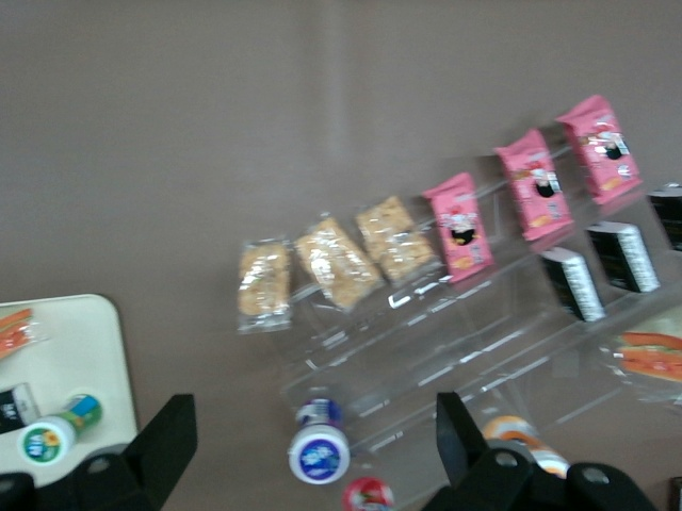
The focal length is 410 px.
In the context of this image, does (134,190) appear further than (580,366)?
No

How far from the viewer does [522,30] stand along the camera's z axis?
53.2 cm

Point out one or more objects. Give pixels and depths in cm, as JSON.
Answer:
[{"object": "blue-lidded jar", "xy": [318, 457], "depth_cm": 40.3}]

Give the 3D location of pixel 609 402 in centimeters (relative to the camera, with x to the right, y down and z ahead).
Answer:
(38.2, 21.3, 58.9)

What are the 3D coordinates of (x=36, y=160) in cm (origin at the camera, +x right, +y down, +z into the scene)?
(-39.9, -12.4, 52.5)

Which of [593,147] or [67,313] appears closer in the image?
[593,147]

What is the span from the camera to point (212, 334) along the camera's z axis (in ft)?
1.827

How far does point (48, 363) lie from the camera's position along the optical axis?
55.0 centimetres

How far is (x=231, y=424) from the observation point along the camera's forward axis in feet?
1.873

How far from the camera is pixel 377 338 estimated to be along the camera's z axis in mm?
564

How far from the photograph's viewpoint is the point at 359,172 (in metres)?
0.542

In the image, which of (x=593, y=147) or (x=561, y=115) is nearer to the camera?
(x=593, y=147)

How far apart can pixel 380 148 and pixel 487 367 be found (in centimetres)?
33.7

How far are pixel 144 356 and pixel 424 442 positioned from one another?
16.08 inches

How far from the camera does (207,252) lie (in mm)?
545

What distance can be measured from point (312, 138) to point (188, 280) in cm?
25.1

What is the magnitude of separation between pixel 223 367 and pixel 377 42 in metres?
0.480

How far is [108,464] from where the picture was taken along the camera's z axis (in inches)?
3.81
